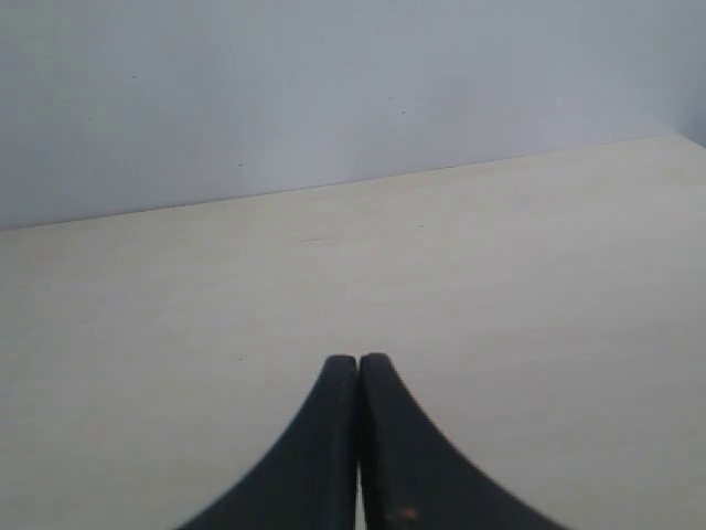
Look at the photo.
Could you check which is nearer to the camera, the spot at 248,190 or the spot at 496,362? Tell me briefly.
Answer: The spot at 496,362 is nearer the lens.
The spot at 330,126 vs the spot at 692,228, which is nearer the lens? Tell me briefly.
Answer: That's the spot at 692,228.
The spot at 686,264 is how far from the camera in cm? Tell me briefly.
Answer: 46.4 centimeters from the camera.
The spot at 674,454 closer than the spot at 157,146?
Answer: yes
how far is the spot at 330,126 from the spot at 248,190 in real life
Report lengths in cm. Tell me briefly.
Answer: My estimate is 13.3 centimeters.
